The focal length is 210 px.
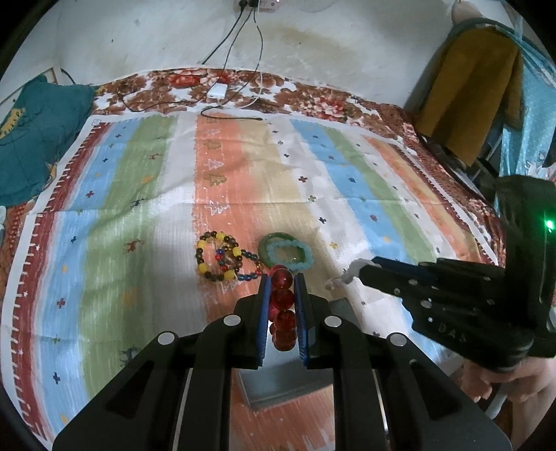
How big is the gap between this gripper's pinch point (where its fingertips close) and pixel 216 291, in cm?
16.3

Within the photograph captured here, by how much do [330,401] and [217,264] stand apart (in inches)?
9.42

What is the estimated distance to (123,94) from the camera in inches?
20.36

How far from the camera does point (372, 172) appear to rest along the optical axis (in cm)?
59.0

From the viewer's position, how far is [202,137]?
473 mm

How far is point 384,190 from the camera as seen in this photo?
546 mm

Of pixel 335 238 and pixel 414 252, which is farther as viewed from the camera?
pixel 414 252

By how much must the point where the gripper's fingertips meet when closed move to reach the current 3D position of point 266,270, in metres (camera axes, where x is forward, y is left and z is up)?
(0.174, 0.022, -0.025)

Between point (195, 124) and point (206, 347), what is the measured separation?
59.5 cm

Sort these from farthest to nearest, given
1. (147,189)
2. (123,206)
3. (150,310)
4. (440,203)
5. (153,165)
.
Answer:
(440,203) → (153,165) → (147,189) → (123,206) → (150,310)

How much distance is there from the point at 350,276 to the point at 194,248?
22.1 cm

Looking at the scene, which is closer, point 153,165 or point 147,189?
point 147,189

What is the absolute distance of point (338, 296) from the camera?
302mm

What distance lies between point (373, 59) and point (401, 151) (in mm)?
561

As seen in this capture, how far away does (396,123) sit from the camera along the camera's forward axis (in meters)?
0.961

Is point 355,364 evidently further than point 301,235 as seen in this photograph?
No

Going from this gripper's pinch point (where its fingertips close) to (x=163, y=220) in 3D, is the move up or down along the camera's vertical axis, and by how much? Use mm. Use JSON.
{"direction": "up", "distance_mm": 49}

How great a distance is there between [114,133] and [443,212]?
3.544 feet

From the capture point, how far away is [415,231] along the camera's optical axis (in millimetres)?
469

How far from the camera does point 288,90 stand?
2.586 ft

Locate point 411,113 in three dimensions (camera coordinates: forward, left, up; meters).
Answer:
(1.015, -0.814, 0.724)

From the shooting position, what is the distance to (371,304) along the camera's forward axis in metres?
0.301

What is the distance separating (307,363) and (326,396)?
0.695 feet

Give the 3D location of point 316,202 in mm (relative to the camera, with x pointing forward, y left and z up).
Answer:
(425, -70, 53)

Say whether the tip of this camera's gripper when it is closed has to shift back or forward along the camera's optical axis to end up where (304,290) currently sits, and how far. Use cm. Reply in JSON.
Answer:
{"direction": "back", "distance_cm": 3.3}

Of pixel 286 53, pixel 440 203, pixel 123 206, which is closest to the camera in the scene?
pixel 123 206

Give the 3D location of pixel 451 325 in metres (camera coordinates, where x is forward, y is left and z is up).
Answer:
(0.074, -0.086, -0.049)
